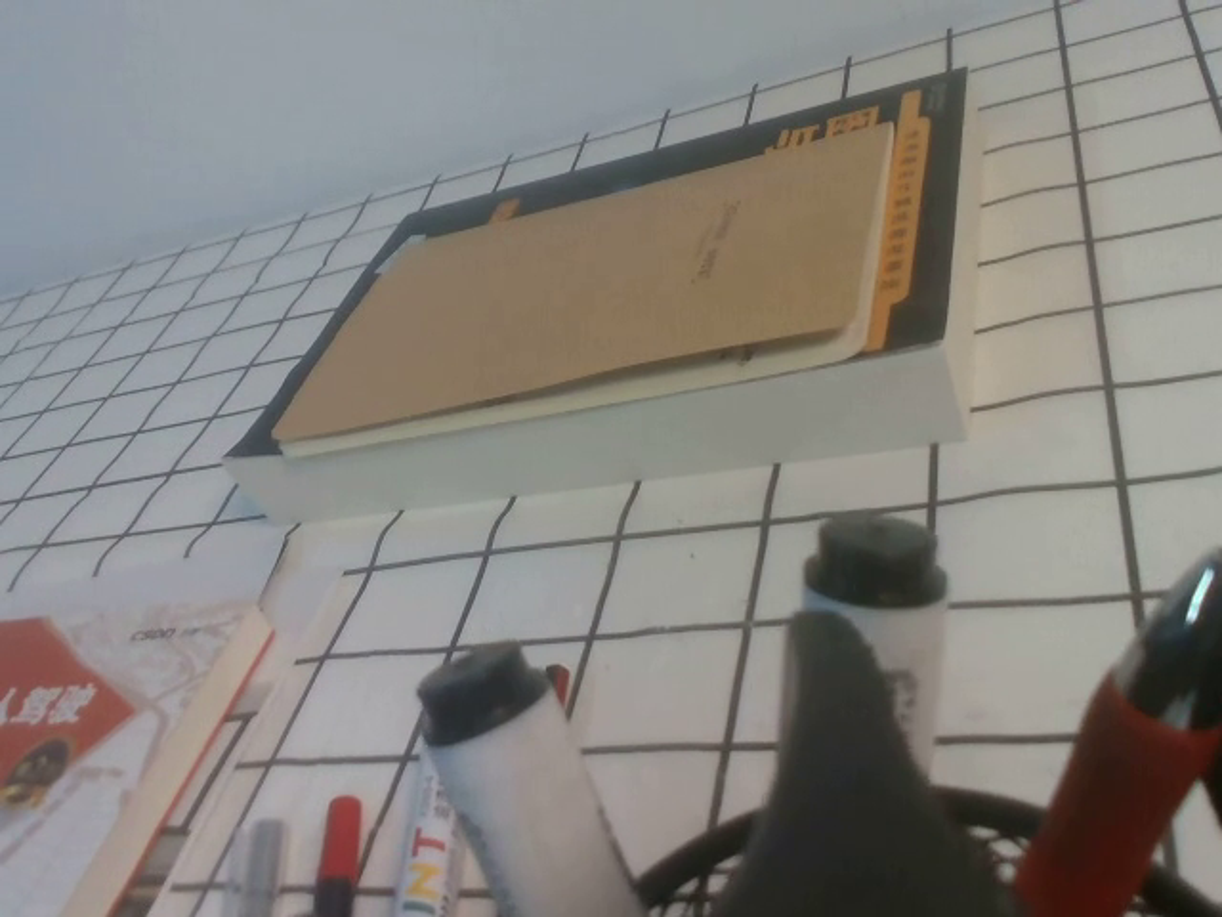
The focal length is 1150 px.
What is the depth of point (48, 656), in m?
0.403
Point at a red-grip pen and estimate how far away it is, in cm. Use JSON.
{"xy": [1127, 767], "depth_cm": 11.1}
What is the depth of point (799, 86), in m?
0.573
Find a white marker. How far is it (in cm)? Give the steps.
Pixel: (506, 767)
Endpoints: (463, 822), (585, 772)
Apparent size = sqrt((585 - 463)**2 + (822 - 772)**2) = 132 px
Physical size ~ 1.4 cm
Depth = focal length * physical size / apparent size = 1150 * 1.4 / 132 = 12.2 cm
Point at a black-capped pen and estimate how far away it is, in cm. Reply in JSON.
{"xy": [877, 583], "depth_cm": 12.3}
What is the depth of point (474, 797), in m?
0.124
